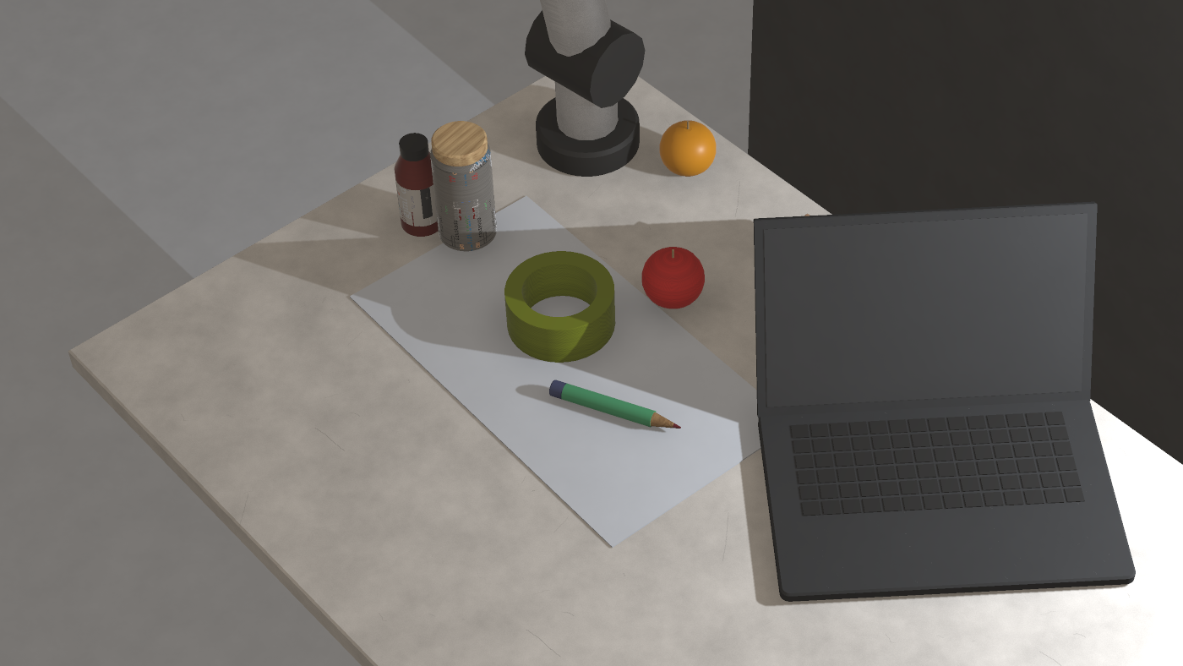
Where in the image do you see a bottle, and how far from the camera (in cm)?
(416, 186), 226.2 cm

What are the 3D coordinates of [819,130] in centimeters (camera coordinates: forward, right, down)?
(273.9, 28.7, -25.5)

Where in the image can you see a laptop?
(933,403)

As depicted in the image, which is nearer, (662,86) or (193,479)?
(193,479)

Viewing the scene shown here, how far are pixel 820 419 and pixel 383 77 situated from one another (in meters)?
1.573

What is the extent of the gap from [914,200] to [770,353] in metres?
0.635

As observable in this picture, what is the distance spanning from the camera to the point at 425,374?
2180mm

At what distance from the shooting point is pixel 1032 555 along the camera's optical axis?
198.9 cm

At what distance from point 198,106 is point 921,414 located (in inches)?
66.98

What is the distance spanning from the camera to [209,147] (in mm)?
3388

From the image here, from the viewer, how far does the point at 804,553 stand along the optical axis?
6.553ft

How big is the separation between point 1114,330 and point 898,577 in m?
0.641

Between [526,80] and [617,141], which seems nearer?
[617,141]

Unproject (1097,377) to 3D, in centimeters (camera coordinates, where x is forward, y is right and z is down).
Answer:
(255.3, 59.4, 5.2)

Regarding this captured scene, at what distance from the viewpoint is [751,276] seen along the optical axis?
2262 mm

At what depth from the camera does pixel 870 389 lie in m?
2.106

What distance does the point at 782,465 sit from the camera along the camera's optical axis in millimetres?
2070

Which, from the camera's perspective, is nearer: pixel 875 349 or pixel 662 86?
pixel 875 349

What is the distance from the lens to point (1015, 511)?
2024 millimetres
